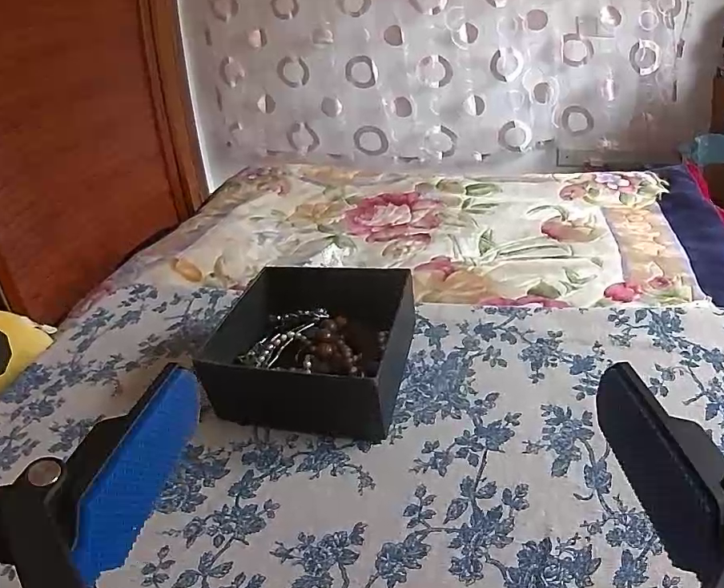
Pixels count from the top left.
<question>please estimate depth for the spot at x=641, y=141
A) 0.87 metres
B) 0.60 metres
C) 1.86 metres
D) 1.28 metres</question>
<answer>C</answer>
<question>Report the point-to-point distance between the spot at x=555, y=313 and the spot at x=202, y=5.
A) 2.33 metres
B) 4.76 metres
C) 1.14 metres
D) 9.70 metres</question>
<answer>A</answer>
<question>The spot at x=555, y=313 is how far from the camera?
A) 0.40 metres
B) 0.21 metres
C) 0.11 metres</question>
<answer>A</answer>
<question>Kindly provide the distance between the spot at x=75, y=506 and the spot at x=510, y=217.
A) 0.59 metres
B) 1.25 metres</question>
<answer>B</answer>
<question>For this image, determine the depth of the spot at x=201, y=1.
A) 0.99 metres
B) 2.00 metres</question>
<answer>B</answer>
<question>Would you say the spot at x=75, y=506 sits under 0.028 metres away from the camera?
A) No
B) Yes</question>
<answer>A</answer>
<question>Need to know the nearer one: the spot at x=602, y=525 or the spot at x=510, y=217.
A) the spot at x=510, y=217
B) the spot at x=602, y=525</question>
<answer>B</answer>
